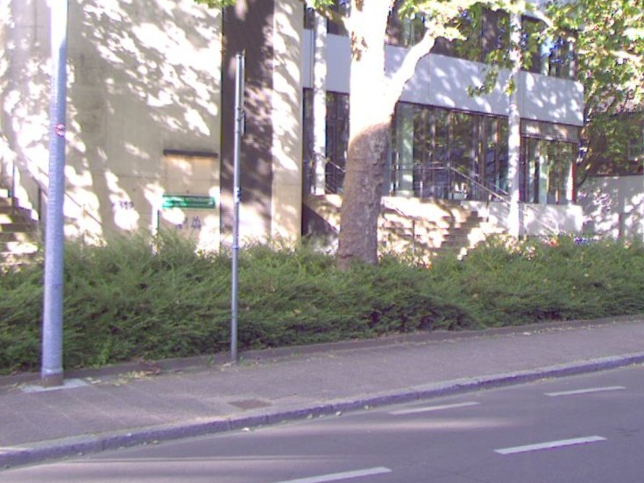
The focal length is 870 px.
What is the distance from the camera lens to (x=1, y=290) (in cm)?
881

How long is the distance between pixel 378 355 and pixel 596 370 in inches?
101

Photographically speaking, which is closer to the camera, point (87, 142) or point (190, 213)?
point (87, 142)

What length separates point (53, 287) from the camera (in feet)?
30.1

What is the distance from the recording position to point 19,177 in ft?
55.0

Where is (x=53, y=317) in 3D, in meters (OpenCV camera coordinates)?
(-2.44, 0.67, 8.05)

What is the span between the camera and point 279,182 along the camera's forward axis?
1958 cm

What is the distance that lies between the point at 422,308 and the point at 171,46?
9131 mm

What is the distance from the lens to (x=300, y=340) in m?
10.1

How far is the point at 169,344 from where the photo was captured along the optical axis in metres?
9.11

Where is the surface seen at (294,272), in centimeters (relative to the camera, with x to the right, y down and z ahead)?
(-34, 38, 1112)

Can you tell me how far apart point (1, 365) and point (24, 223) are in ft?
24.9

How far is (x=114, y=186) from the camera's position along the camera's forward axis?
17197 millimetres

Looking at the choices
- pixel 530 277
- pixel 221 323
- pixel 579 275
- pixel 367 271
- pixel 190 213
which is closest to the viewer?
pixel 221 323

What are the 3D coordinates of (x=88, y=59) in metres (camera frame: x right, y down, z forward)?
(-4.48, -3.36, 16.80)

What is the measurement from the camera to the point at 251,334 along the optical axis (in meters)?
9.79

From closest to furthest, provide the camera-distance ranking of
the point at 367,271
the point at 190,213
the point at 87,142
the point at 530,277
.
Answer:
the point at 367,271
the point at 530,277
the point at 87,142
the point at 190,213

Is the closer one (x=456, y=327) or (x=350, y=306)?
(x=350, y=306)

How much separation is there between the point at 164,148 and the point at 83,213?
13.5ft

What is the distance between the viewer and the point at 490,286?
41.5 ft

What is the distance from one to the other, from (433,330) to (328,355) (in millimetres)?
2019

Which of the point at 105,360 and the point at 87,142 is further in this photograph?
the point at 87,142

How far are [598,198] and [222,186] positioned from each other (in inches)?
1194
